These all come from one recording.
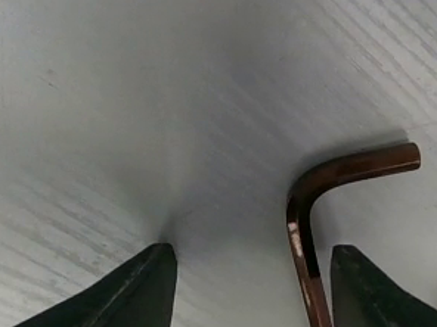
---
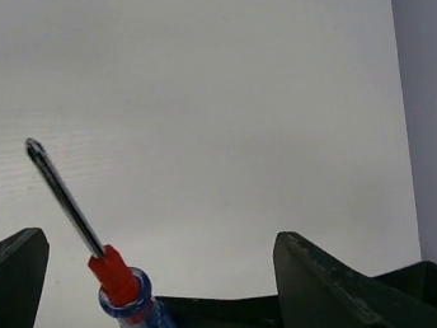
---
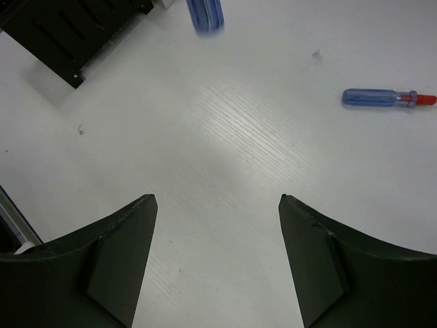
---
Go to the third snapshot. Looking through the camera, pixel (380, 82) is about 34.3 cm away.
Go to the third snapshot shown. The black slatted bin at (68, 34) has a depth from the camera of 36.2 cm.
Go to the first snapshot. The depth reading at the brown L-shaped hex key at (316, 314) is 15.6 cm.
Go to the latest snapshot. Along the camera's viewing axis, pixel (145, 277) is 32.4 cm out.
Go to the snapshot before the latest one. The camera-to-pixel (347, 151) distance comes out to 62.6 cm.
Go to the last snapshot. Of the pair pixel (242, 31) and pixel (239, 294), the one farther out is pixel (242, 31).
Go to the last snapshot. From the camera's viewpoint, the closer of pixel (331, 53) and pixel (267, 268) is pixel (267, 268).
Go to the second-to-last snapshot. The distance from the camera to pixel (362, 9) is 68.5 cm.
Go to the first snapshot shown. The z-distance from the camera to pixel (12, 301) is 15.3 cm.
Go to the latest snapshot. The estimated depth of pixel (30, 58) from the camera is 45.7 cm.
